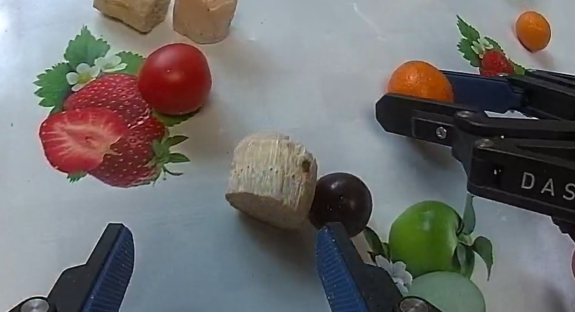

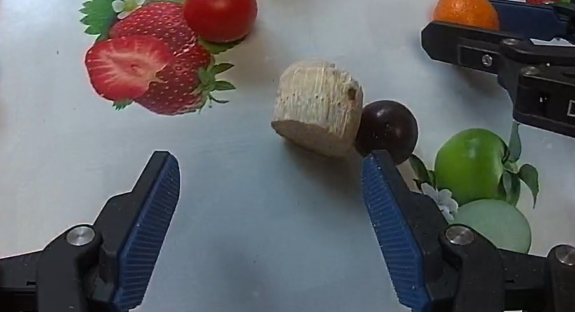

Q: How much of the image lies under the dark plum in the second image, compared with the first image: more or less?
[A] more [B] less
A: A
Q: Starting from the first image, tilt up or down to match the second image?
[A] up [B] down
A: B
